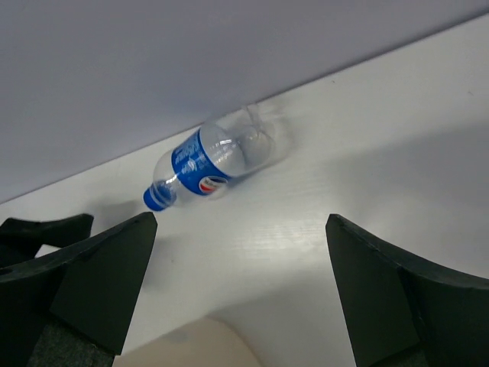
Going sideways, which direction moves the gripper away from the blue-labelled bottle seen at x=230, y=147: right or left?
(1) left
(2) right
2
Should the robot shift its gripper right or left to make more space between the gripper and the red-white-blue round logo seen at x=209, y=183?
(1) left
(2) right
2
